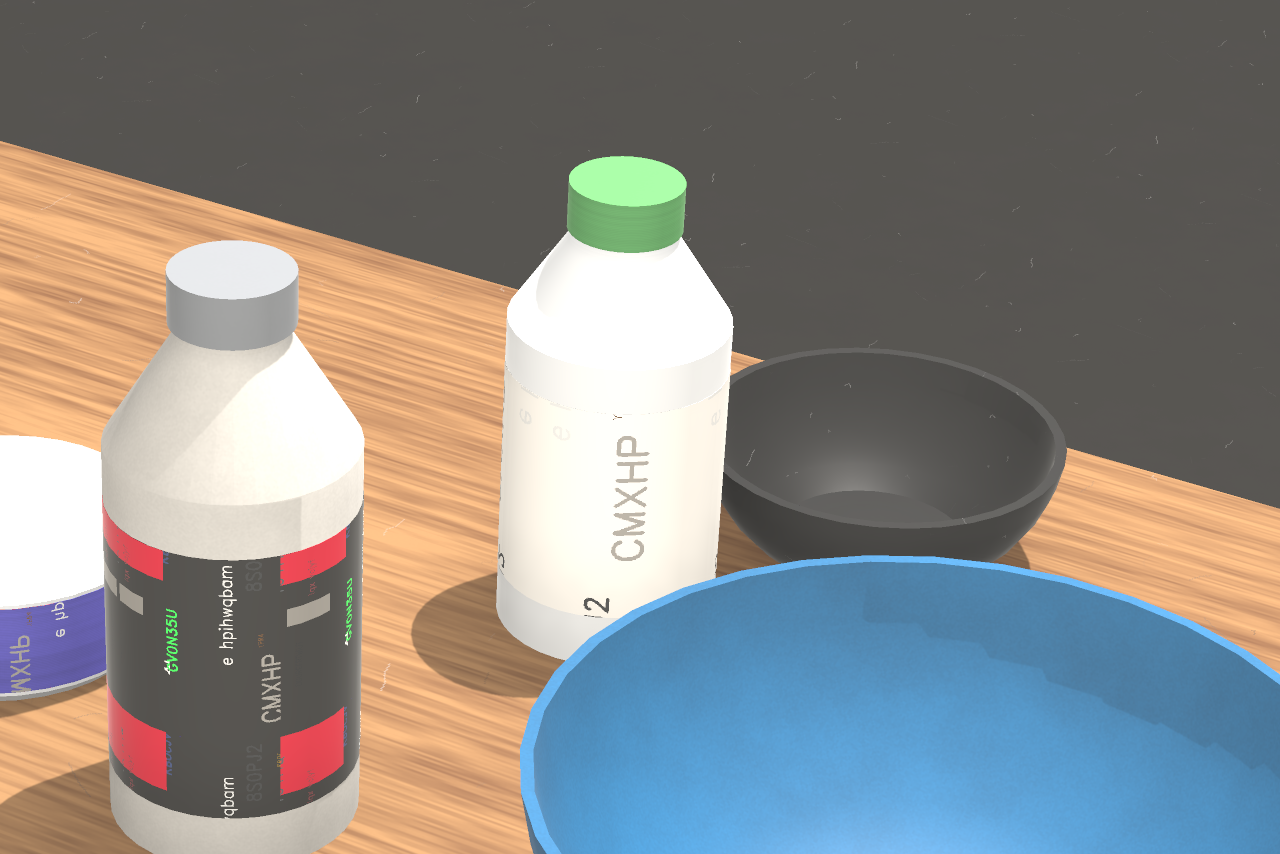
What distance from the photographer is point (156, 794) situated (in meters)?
0.84

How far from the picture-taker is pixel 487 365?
1.07 m

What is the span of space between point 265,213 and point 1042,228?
0.59m

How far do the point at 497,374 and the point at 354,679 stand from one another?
24.0 cm

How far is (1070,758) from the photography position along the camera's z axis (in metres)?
0.85

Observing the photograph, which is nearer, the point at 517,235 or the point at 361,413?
the point at 361,413

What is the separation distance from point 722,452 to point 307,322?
0.21 meters

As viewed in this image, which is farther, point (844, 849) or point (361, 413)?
point (361, 413)

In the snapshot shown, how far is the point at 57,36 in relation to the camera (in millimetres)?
2890

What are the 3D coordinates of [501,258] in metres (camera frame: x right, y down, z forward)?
(-0.101, -0.123, 2.573)

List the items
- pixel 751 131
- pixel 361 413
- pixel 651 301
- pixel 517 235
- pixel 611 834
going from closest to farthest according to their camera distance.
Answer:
pixel 611 834 < pixel 651 301 < pixel 361 413 < pixel 517 235 < pixel 751 131

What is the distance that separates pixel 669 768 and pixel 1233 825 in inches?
5.22

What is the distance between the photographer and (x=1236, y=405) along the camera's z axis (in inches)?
95.72

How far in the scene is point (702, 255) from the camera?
2594mm

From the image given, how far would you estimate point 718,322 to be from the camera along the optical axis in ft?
2.96

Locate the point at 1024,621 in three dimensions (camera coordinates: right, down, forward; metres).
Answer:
(0.093, 0.047, 0.853)

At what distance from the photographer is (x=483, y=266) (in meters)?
2.56
